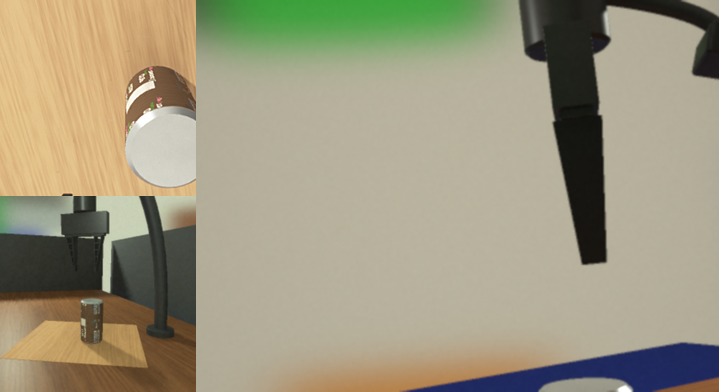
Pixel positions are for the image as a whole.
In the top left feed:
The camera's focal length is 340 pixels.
Q1. Is the can at (165, 129) farther from the camera than point (109, 57), or is it the other way around?
A. the can at (165, 129)
B. point (109, 57)
A1. B. point (109, 57)

Q2. Can you tell me whether point (174, 77) or point (137, 147) is closer to the camera?
A. point (137, 147)
B. point (174, 77)
A2. A. point (137, 147)

Q3. For this image, determine the depth of point (34, 169).
A. 39.6 centimetres
B. 55.6 centimetres
C. 28.2 centimetres
D. 20.1 centimetres
A3. A. 39.6 centimetres

Q4. Give me the direct distance from point (137, 147) to the can at (165, 129).
A. 2.4 centimetres
B. 1.1 centimetres
A4. A. 2.4 centimetres

Q5. What's the range from the camera to point (75, 140)?
A. 17.6 centimetres
B. 82.0 centimetres
C. 177.0 centimetres
D. 38.0 centimetres
A5. D. 38.0 centimetres

